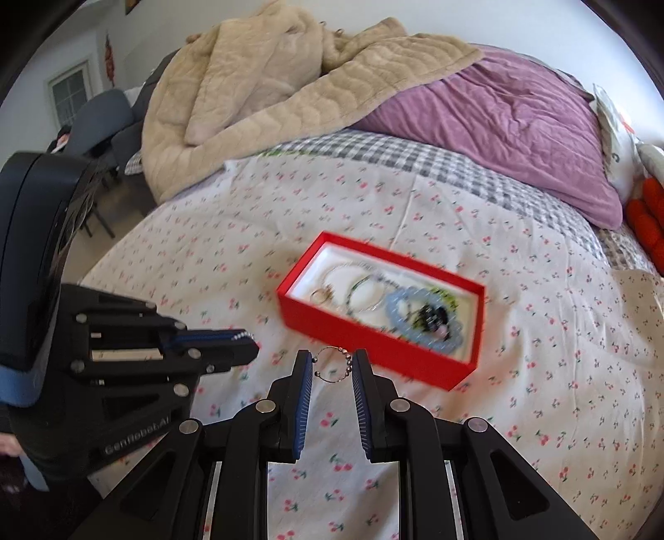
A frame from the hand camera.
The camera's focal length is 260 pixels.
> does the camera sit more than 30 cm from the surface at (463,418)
no
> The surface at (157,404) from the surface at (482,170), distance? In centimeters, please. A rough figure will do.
60 cm
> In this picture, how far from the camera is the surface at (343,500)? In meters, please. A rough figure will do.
0.15 m
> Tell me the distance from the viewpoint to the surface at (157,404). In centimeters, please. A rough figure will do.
7 cm
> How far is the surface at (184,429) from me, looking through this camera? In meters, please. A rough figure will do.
0.06 m
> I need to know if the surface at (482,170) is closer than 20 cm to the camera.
no
